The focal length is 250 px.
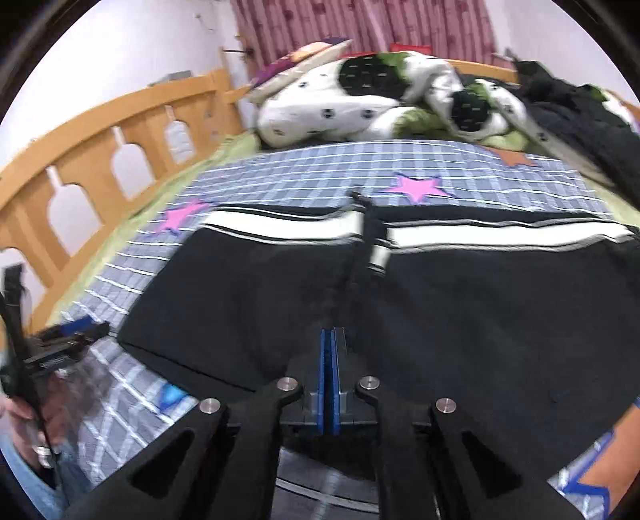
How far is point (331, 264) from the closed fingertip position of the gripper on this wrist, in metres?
0.089

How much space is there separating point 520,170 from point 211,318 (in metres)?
0.574

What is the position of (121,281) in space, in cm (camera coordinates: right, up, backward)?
(-35.3, -1.5, -32.2)

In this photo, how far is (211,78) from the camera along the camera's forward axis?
74.3cm

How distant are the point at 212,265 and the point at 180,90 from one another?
875 mm

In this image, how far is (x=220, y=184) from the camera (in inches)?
21.11

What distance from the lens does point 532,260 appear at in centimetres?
18.0

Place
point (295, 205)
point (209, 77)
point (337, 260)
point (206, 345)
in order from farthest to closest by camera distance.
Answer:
point (209, 77) > point (295, 205) > point (337, 260) > point (206, 345)

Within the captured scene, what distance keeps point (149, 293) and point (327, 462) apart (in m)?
0.246

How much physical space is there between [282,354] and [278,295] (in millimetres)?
52

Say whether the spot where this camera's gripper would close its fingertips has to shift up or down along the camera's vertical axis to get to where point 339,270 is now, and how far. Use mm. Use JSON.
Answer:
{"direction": "up", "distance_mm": 38}

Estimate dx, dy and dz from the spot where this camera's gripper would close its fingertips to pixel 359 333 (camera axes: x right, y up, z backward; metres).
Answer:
(0.024, -0.007, -0.043)

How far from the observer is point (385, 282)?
0.655 ft

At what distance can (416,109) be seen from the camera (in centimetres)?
46.1

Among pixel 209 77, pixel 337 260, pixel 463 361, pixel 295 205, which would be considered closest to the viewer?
pixel 463 361

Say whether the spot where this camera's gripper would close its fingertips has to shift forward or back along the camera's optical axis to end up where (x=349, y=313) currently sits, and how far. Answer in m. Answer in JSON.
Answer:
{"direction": "forward", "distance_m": 0.050}

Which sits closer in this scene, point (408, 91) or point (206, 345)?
point (206, 345)

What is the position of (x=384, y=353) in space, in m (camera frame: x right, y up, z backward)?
(0.040, -0.055, -0.158)

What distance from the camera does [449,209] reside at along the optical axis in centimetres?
25.2

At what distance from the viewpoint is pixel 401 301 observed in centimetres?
18.4

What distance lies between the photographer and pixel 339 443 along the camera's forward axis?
12.2 centimetres

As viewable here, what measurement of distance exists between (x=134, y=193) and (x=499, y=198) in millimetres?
889

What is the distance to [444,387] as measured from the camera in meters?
0.127

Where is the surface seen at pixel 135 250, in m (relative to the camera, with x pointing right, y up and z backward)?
(-0.390, 0.045, -0.396)

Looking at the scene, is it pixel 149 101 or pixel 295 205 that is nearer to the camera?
pixel 295 205

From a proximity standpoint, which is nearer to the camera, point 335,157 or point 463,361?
point 463,361

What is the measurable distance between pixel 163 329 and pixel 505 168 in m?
0.591
